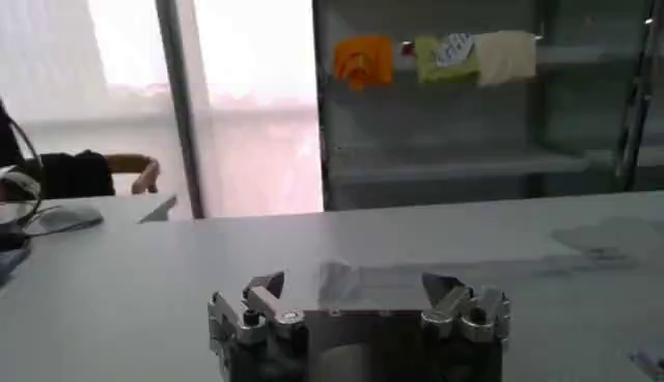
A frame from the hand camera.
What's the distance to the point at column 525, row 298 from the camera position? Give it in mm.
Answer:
Approx. 359 millimetres
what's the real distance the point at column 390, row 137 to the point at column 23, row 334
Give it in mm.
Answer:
Approx. 1346 millimetres
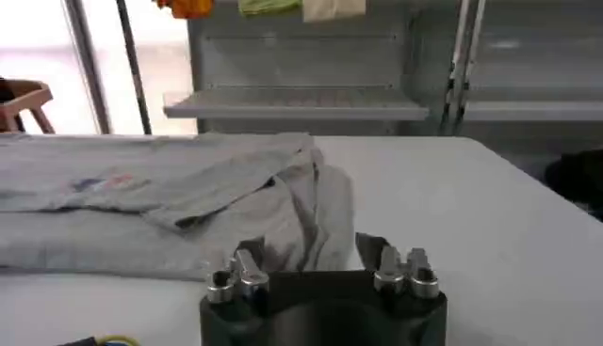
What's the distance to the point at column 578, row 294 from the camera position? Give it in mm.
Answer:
Approx. 208 millimetres
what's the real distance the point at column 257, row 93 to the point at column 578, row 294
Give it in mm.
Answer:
Approx. 1191 millimetres
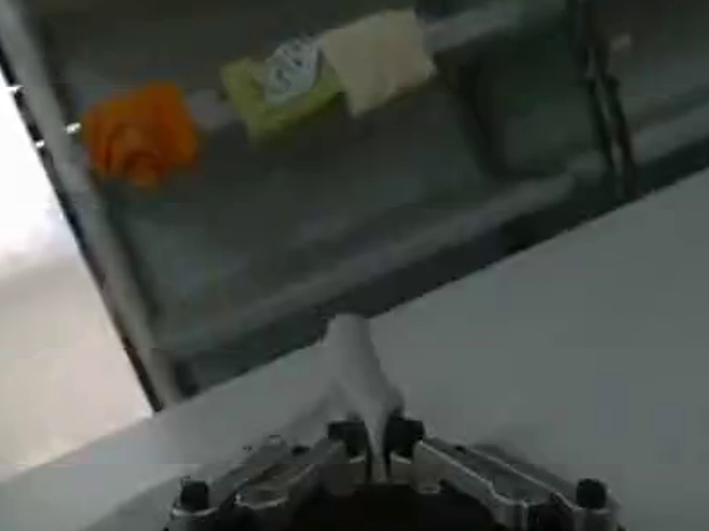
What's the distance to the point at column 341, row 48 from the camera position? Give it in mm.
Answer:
Approx. 1099 millimetres
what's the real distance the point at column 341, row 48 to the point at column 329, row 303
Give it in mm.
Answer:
Approx. 615 millimetres
